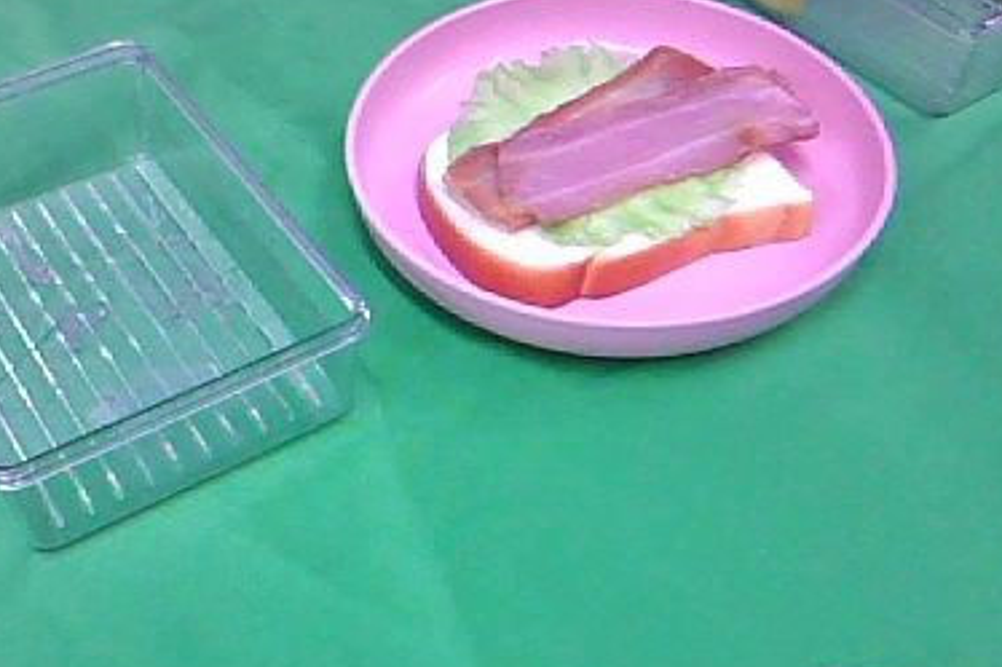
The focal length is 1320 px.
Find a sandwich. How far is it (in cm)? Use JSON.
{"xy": [593, 170], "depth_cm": 50.4}
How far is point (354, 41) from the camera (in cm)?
61.7
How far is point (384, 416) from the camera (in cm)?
46.9
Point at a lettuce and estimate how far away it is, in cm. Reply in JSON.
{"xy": [515, 89], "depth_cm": 54.4}
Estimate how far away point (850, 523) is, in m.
0.435
